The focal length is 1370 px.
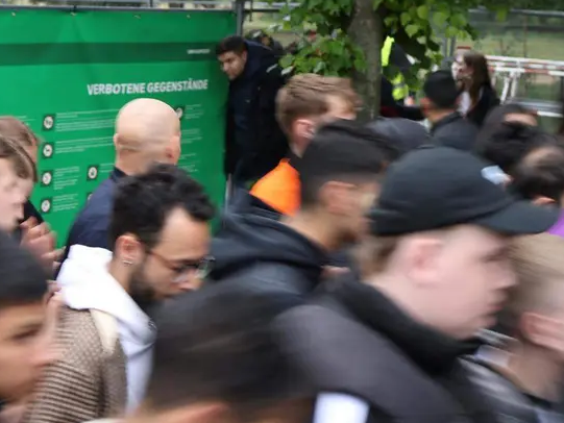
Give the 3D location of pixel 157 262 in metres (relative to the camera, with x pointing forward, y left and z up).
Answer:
(4.11, 0.37, -0.15)

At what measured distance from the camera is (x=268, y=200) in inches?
210

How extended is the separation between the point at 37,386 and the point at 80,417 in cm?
47

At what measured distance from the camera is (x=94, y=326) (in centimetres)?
371

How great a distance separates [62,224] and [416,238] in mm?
7599

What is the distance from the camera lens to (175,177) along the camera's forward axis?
4.23 m

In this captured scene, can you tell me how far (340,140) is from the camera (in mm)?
4307

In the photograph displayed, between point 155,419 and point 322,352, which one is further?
point 322,352

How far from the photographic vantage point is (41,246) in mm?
5303

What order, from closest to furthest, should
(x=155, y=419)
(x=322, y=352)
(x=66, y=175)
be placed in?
(x=155, y=419)
(x=322, y=352)
(x=66, y=175)

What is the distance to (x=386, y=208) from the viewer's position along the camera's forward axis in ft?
9.20

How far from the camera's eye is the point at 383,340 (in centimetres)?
260

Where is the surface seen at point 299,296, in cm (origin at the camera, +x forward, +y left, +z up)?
(346, -4, -21)

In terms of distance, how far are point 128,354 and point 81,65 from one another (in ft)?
22.5

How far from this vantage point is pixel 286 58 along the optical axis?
10.8 meters

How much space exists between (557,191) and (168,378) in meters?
3.07

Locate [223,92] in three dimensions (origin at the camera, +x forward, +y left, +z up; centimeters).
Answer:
(1190, 51, 103)

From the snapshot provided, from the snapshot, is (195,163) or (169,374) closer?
(169,374)

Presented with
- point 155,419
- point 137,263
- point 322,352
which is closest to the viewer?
point 155,419

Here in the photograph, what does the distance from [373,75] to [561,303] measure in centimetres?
733

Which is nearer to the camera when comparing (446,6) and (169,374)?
(169,374)

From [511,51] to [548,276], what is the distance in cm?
1869

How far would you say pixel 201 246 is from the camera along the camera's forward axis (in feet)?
13.7
